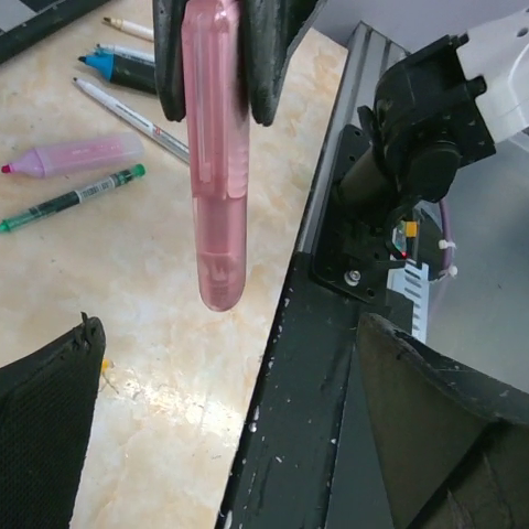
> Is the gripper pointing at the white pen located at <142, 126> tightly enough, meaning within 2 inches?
No
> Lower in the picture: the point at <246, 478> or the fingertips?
The point at <246, 478>.
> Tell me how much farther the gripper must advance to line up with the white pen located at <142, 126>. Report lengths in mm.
Roughly 251 millimetres.
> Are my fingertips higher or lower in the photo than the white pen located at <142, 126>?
Lower.
